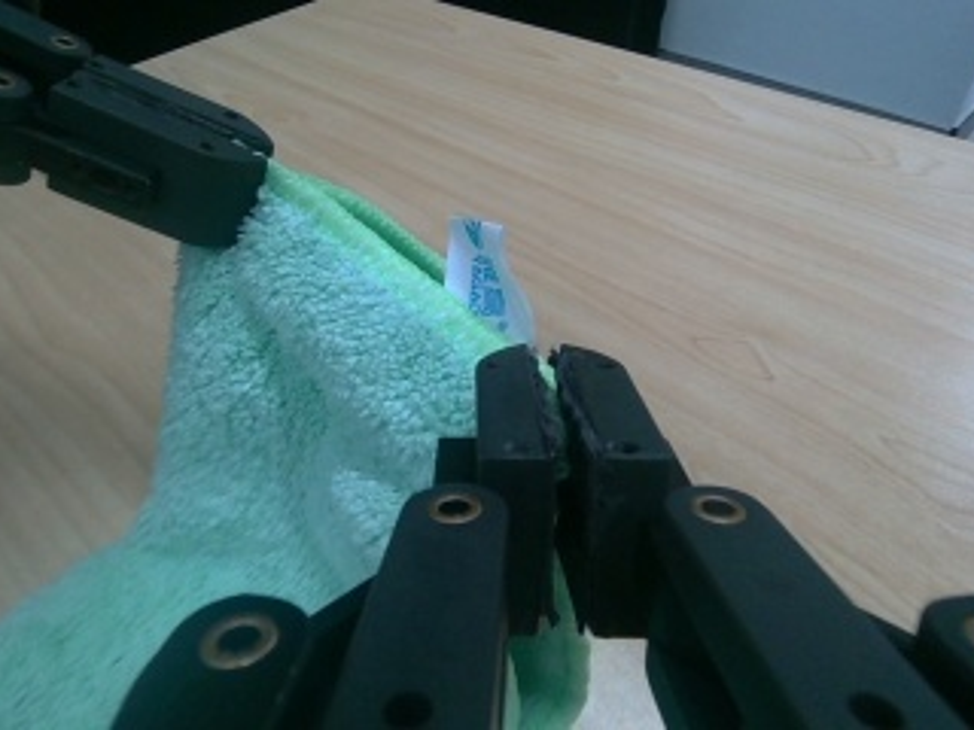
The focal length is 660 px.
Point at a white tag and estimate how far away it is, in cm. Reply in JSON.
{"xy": [476, 275], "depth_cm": 11.3}
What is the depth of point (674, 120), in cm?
36.5
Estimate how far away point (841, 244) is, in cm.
27.9
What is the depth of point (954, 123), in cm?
139.9
